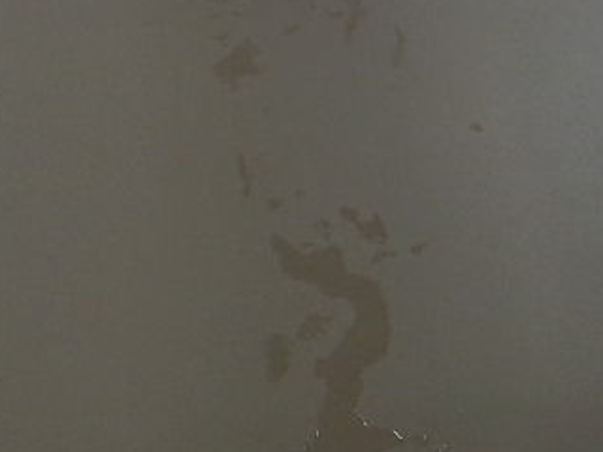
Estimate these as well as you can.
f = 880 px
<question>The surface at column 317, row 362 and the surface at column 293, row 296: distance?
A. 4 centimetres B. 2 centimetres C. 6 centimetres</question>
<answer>A</answer>
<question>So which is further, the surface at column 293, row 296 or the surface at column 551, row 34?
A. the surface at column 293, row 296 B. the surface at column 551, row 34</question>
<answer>B</answer>
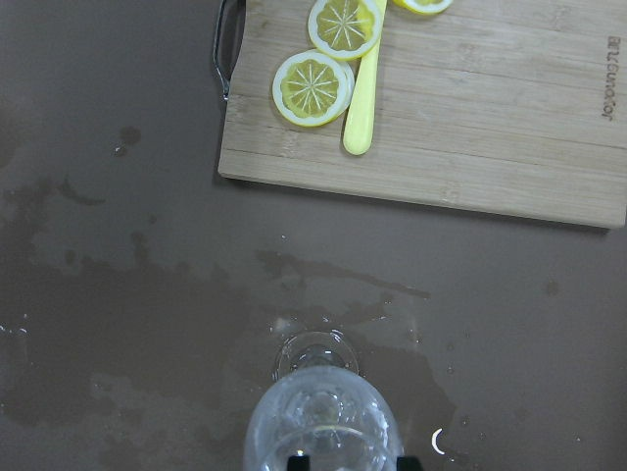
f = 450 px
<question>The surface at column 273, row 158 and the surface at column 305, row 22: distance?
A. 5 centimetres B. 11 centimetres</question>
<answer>B</answer>
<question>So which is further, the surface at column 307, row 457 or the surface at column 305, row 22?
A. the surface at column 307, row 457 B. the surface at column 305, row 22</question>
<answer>B</answer>
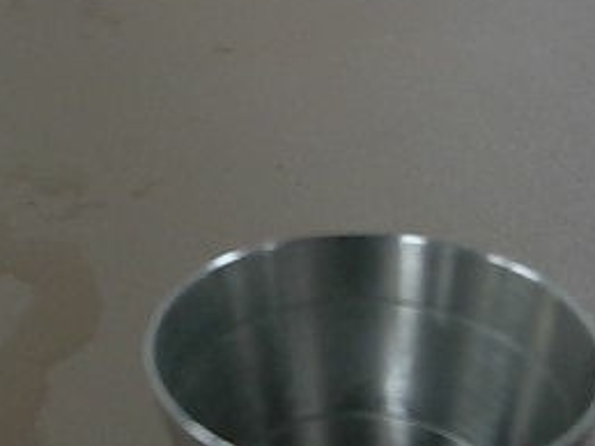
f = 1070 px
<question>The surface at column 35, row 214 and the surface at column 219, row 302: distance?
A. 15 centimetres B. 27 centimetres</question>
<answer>A</answer>
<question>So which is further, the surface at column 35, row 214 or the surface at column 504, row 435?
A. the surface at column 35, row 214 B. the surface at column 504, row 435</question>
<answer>A</answer>
